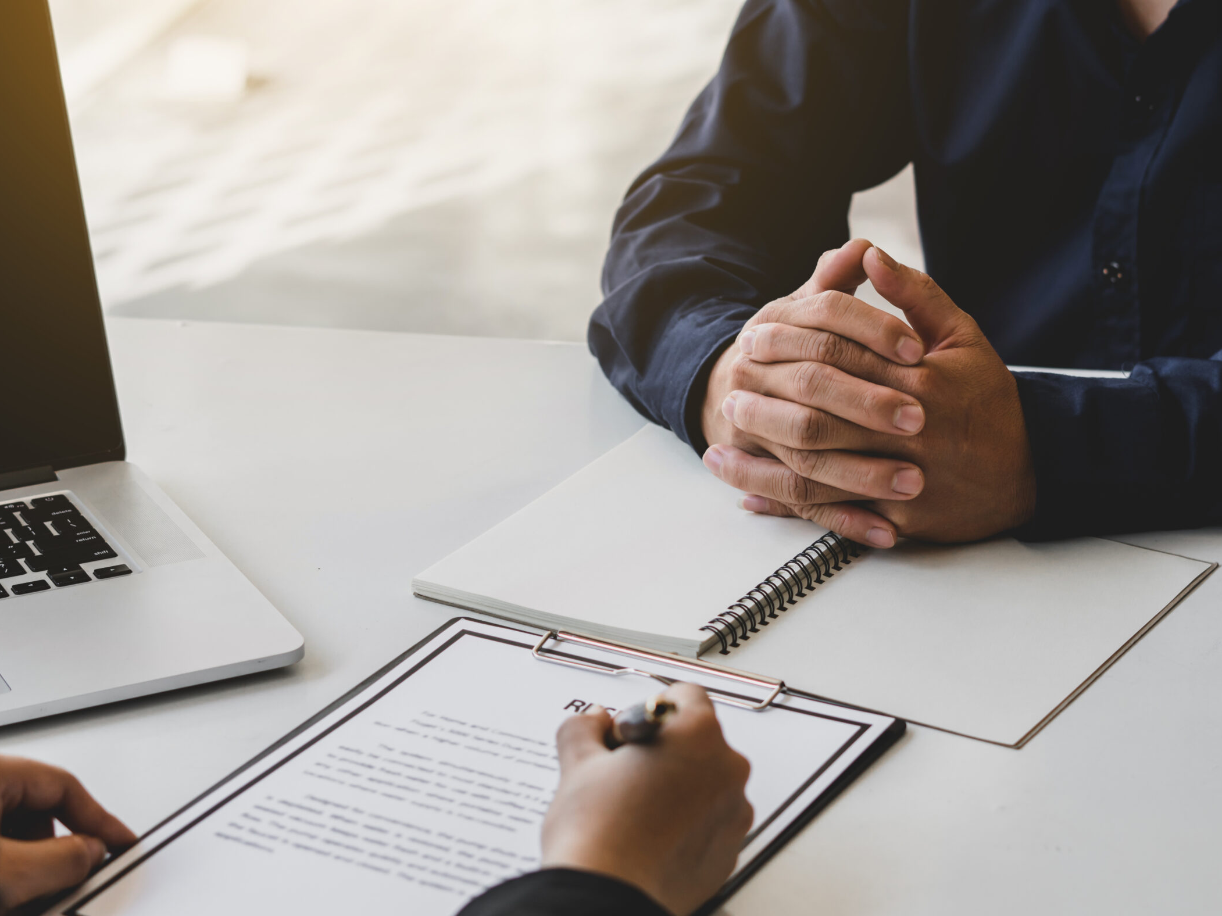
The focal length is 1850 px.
- Please report the distance between the lens and the metal clipboard clip. Answer in centimeters. A rough figure will do.
- 89 centimeters
- Taking depth into account, what's the distance between the metal clipboard clip at [672, 661] and the notebook spiral binding at [781, 589], in centimeters? A rough figure will do.
- 9 centimeters
- Answer this for the image: pixel [687, 608] closer to the camera than pixel [1025, 27]?
- yes
- Distance of the notebook spiral binding from the lens, in centimeters? A rough figure will do.
- 95 centimeters
- How far does the spiral notebook lie from the point of view of this shot, in centimeters? A rough figure will do.
- 97 centimeters
- Estimate depth: pixel [1201, 505]. Answer in centimeters. A rough figure will do.
- 102 centimeters
- Not the pixel distance, the real one: how far is the spiral notebook at [813, 594] from pixel [1133, 573], in centimeters? A rough figure will do.
- 17 centimeters
- Depth to pixel [1133, 573], please. Answer in centimeters. A rough figure will do.
- 98 centimeters
